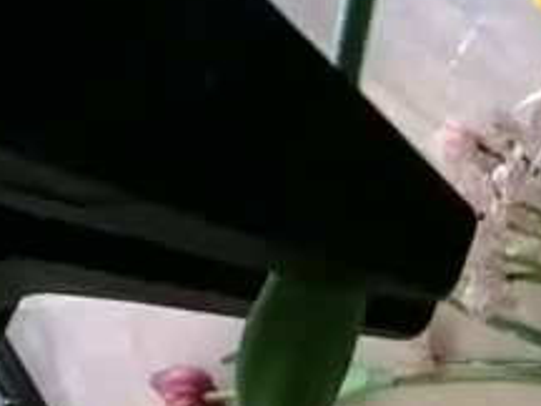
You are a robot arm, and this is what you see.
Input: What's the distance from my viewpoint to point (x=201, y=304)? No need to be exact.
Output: 4 inches.
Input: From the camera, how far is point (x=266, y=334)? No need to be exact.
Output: 4 inches.
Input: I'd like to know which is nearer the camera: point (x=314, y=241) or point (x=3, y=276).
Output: Point (x=314, y=241).
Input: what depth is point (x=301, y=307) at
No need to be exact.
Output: 4 inches.
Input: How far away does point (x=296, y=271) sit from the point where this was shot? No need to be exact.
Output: 3 inches.
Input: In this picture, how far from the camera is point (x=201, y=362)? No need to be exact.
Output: 18 inches.
